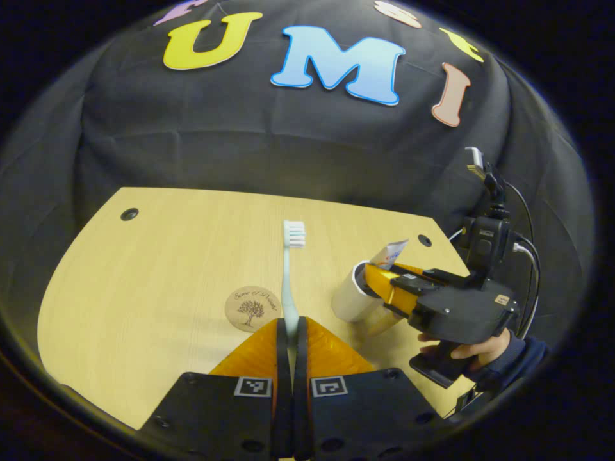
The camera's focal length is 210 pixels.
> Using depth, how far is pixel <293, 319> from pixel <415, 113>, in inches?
Around 28.3 in.
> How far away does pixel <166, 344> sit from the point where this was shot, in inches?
Roughly 9.9 in.
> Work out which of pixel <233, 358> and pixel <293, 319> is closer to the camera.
Pixel <233, 358> is in front.
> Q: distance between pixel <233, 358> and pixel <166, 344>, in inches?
Somewhere around 12.7 in.
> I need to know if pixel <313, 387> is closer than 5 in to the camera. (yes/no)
Yes
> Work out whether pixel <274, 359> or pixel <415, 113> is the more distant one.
Pixel <415, 113> is further away.
